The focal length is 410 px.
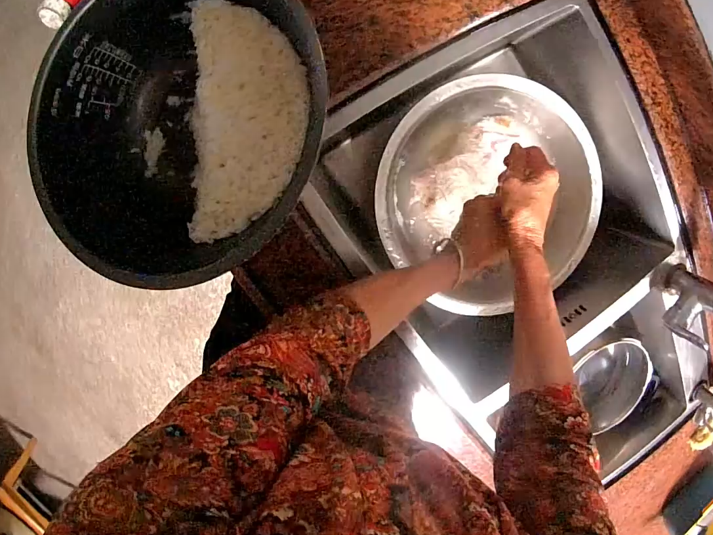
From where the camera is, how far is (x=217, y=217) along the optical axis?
325mm

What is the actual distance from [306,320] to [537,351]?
0.216 metres

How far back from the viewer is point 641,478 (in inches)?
23.63

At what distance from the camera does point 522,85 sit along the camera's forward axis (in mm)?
476

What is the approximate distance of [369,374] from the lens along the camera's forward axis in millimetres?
465

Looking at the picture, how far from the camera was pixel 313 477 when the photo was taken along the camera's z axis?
199mm

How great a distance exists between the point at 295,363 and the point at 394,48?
12.00 inches

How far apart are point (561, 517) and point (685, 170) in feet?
1.576

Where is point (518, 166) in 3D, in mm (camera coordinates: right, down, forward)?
(173, -110, 404)

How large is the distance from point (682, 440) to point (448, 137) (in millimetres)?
771

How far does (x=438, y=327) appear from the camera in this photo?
68.6 centimetres

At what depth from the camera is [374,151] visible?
596 mm

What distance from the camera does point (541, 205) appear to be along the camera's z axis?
38.4 centimetres

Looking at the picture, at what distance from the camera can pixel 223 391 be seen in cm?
23.7

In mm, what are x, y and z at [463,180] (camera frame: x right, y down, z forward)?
(161, -132, 595)

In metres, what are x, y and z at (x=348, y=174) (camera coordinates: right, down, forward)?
(-0.013, -0.138, 0.598)
